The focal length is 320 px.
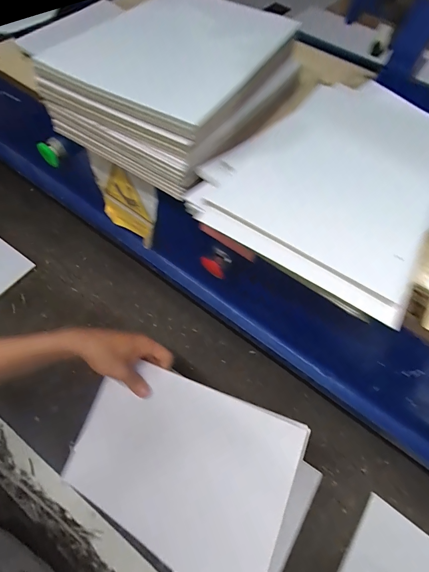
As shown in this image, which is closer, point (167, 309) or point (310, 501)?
point (310, 501)

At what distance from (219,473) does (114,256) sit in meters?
0.501

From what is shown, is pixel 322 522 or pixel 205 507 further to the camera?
pixel 322 522

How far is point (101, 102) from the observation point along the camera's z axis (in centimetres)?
34.6

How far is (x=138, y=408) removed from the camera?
45.8 cm

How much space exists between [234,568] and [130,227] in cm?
48.4

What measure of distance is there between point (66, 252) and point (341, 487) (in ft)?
2.267

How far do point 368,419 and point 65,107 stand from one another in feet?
1.897

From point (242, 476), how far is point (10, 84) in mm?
645

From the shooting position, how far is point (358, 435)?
0.551 meters

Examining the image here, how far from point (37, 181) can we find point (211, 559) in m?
0.725

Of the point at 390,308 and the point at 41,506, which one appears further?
the point at 41,506

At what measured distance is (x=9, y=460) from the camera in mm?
542

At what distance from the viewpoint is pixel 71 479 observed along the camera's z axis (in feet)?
1.480

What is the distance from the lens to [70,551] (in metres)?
0.493

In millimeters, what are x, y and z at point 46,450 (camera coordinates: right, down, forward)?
(-278, 273, 542)

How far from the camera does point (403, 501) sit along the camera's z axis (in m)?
0.513

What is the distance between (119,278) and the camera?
27.01 inches

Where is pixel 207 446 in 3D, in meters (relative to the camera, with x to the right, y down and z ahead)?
(-0.008, 0.207, 0.415)

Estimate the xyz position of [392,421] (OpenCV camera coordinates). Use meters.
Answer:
(0.253, 0.192, 0.449)

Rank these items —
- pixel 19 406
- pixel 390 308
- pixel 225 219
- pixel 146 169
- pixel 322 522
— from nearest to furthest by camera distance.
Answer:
pixel 390 308 → pixel 225 219 → pixel 146 169 → pixel 322 522 → pixel 19 406

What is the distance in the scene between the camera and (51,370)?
57.7 cm

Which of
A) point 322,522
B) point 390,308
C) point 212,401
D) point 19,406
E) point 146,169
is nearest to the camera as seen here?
point 390,308
